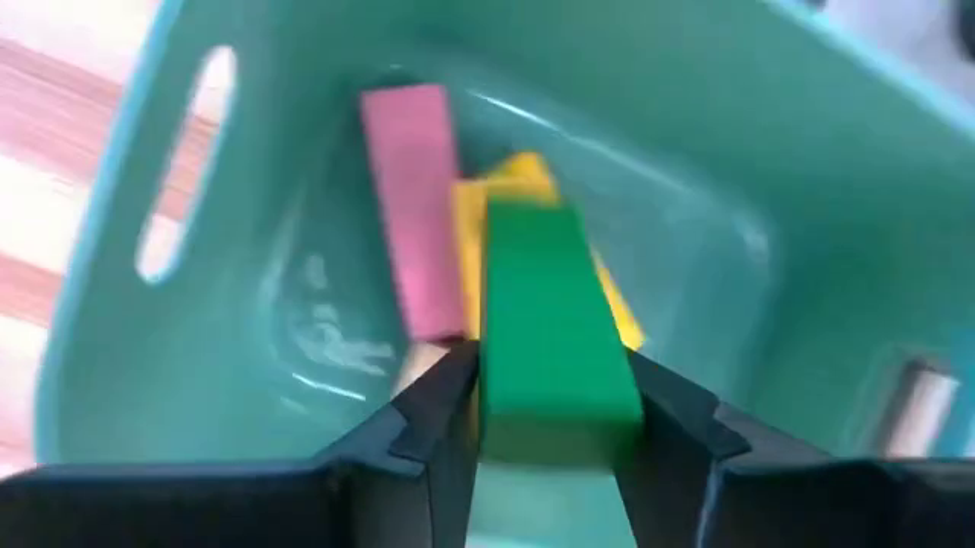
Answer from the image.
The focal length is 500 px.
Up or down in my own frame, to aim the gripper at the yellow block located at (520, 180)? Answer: Up.
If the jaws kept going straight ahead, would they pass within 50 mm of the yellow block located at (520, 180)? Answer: Yes.
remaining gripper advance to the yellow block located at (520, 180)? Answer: About 5.3 cm.
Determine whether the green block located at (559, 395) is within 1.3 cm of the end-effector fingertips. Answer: No.
